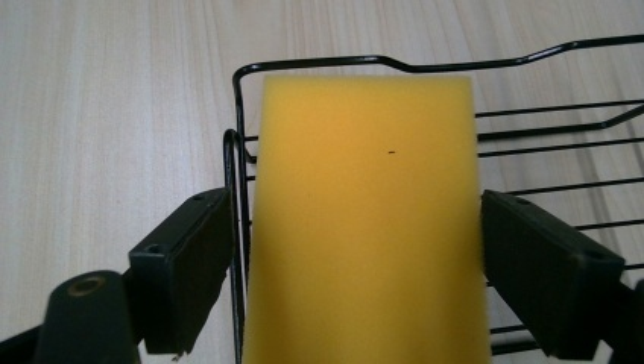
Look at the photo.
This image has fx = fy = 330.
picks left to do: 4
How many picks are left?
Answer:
There are 4 picks left.
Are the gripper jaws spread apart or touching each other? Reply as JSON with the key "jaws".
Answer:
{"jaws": "spread apart"}
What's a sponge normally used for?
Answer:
It's normally used for wiping and cleaning surfaces or dishes.
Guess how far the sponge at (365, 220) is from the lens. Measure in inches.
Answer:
It's about 3.3in away.
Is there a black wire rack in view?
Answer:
Yes, there's a black wire rack in view.
